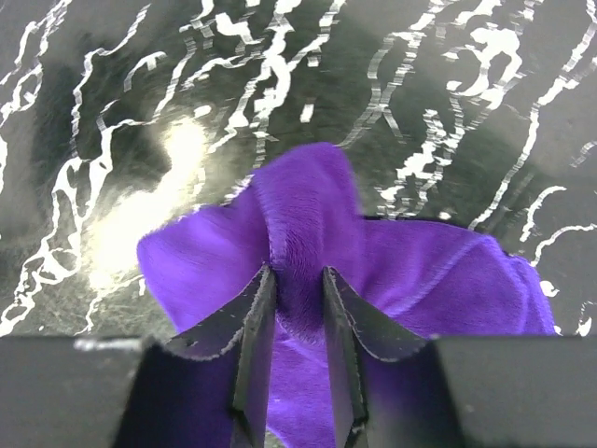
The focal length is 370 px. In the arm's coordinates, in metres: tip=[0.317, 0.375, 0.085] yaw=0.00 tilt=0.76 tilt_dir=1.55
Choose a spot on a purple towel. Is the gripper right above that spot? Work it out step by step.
Purple towel: pixel (442, 279)
Going straight down, the gripper lands at: (297, 275)
Offset right in the image ≈ 0.083 m
Offset up in the image ≈ -0.017 m
Image right, in the arm's axes = (cos(yaw), sin(yaw)) = (cos(0.00), sin(0.00)) = (1.000, 0.000)
Image up, in the arm's axes = (-sin(yaw), cos(yaw)) = (0.000, 1.000)
Move = offset right * image right + offset up * image up = 0.083 * (1.000, 0.000) + (-0.017) * (0.000, 1.000) = (0.083, -0.017) m
New position = tip + move = (0.317, 0.375) + (0.083, -0.017) = (0.400, 0.358) m
Distance to move = sqrt(0.083^2 + (-0.017)^2) = 0.085 m
Lined up (within 0.02 m)? 0.085 >= 0.02, so no
